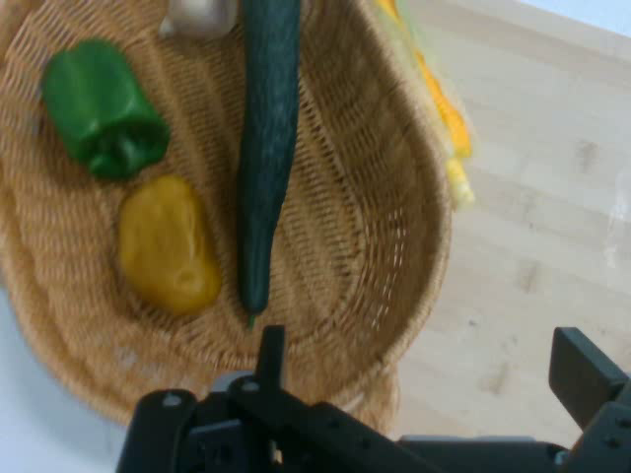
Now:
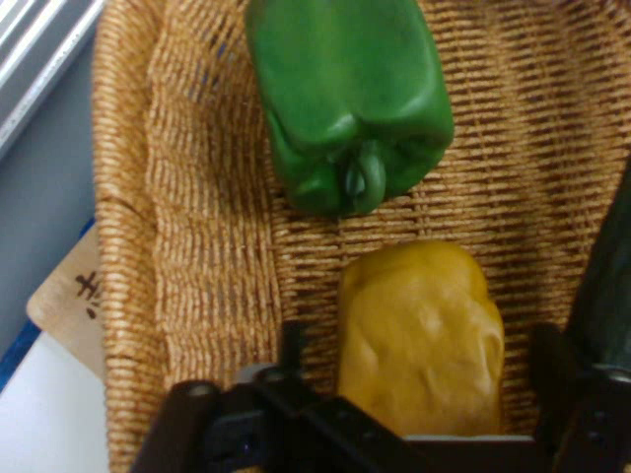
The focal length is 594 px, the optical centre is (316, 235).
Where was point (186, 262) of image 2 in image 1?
[39, 218]
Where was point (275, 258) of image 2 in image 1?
[96, 209]
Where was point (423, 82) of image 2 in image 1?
[129, 98]
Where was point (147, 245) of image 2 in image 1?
[9, 209]
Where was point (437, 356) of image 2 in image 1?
[162, 227]
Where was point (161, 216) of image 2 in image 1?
[17, 195]
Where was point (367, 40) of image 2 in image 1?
[99, 83]
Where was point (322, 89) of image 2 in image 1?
[80, 112]
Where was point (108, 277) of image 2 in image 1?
out of view
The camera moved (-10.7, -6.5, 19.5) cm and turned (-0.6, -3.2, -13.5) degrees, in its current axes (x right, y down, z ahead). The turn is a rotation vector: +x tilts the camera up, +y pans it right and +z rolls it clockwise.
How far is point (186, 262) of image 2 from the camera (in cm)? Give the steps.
Match in image 1: (39, 218)
Lens distortion: small
With the camera's turn undone = (39, 218) rotated by (0.6, 3.2, 13.5) degrees = (90, 153)
Parallax in y = 153 - 262 = -109 px
Pixels from centre = 153 - 235 = -82 px
Depth = (focal length * move down - pixels from centre * move ahead) / parallax = (594 * (-6.5) - (-82) * 19.5) / (-109) = (-3861 - (-1599)) / (-109) = -2262 / (-109) = 20.8 cm
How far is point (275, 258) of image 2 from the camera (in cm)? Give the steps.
Match in image 1: (96, 209)
Lens distortion: small
With the camera's turn undone = (96, 209) rotated by (0.6, 3.2, 13.5) degrees = (145, 157)
Parallax in x = 145 - 275 = -130 px
Pixels from centre = 145 - 316 = -171 px
Depth = (focal length * move right - pixels from centre * move ahead) / parallax = (594 * (-10.7) - (-171) * 19.5) / (-130) = (-6355.8 - (-3334.5)) / (-130) = -3021.3 / (-130) = 23.2 cm
